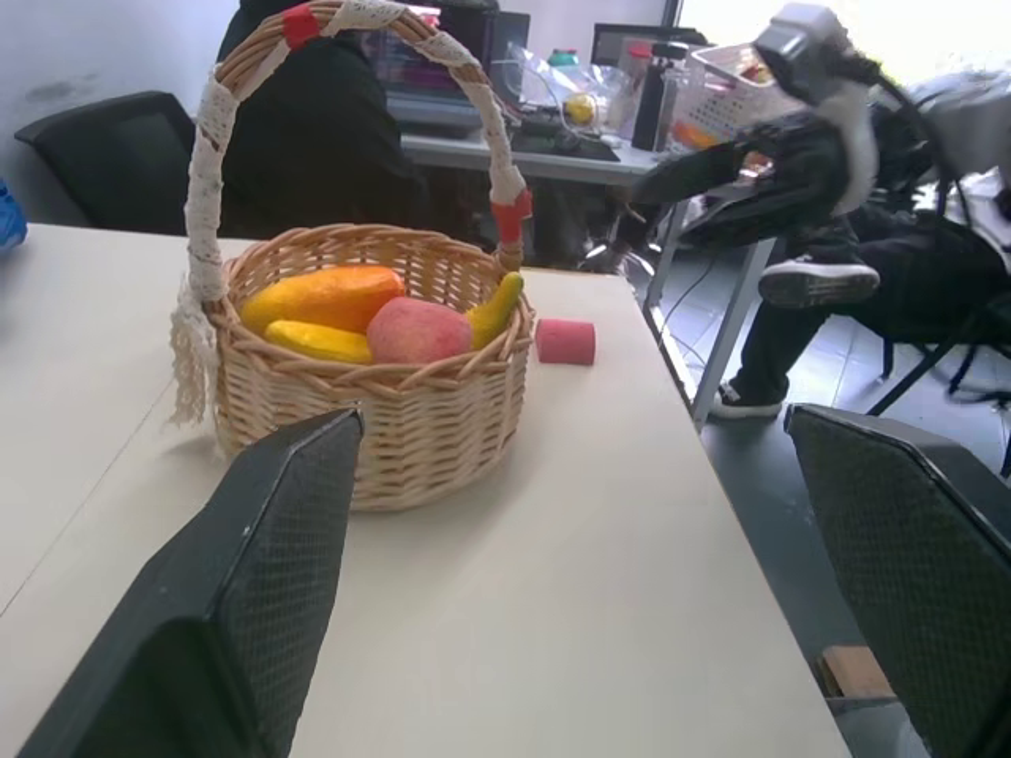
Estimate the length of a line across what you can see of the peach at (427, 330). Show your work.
True size ≈ 6.0 cm
Opposite edges: (368, 330), (471, 330)
Apparent size = 471 - 368 = 103 px
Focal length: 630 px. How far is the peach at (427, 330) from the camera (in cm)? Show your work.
Distance from the camera = focal length · true size / apparent size = 630 · 6.0 / 103 = 36.7 cm
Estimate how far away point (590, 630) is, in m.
0.320
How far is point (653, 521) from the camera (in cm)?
39.2
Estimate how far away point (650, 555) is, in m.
0.369
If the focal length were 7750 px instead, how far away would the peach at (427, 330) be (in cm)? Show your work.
Distance from the camera = focal length · true size / apparent size = 7750 · 6.0 / 103 = 451.5 cm
